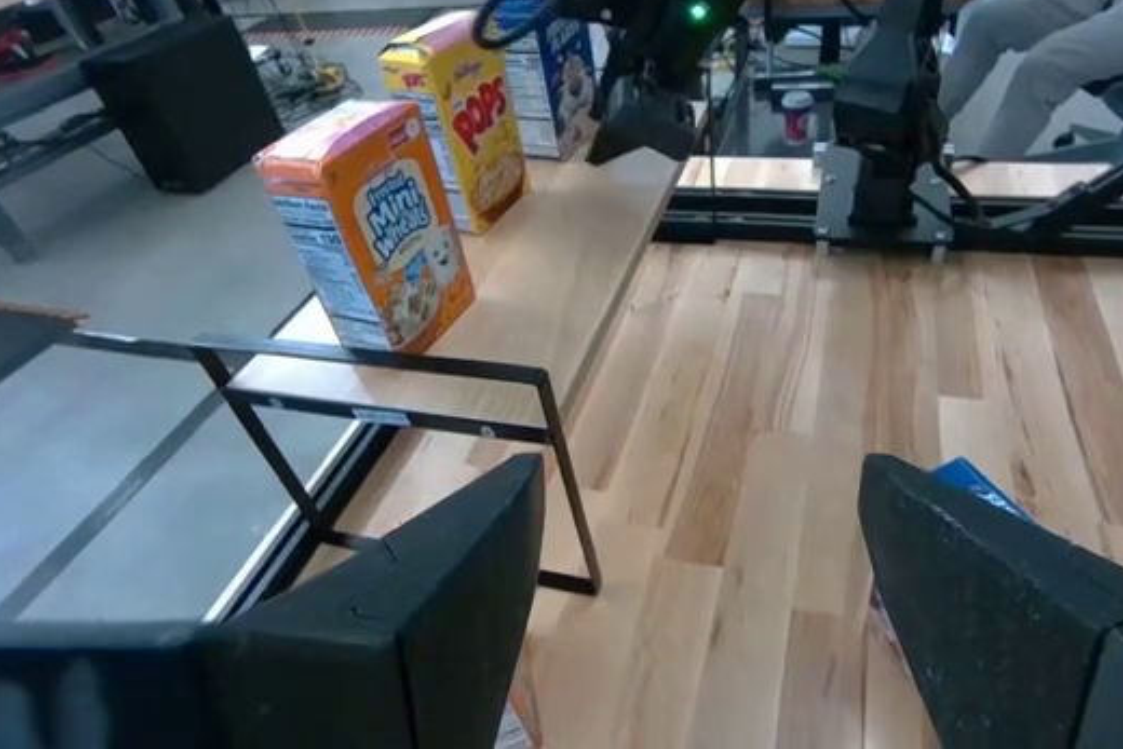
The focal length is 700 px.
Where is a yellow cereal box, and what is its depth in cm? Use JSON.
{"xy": [439, 70], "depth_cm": 41.7}
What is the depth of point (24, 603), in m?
1.475
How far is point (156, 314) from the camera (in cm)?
229.6
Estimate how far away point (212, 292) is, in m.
2.354
